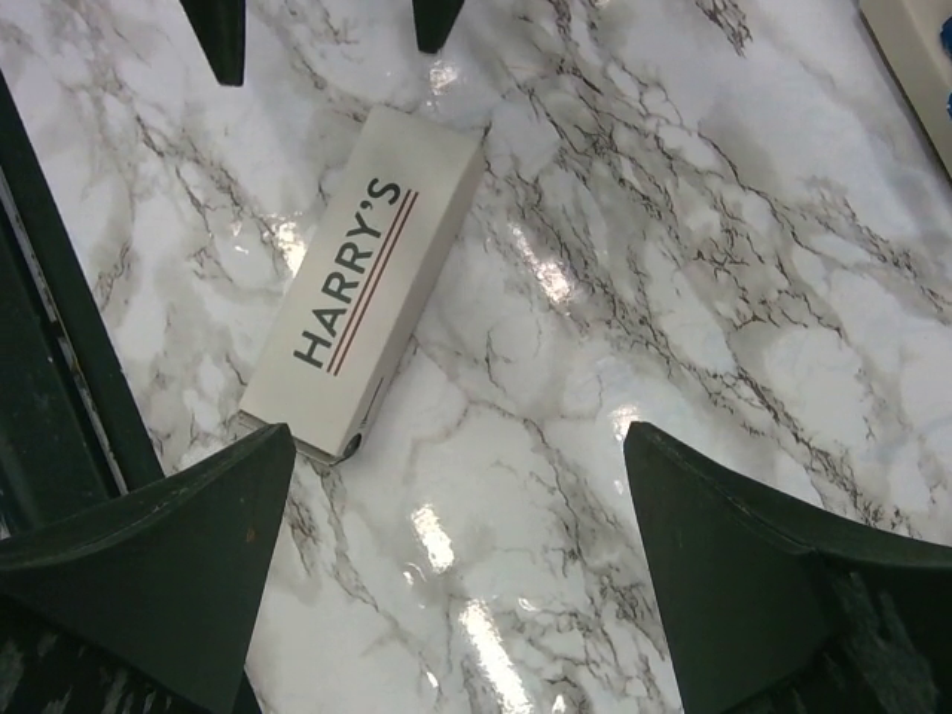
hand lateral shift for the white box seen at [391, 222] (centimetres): 3 left
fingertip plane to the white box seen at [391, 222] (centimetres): 15
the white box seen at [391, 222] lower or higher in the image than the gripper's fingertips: higher
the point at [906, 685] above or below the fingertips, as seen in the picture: below
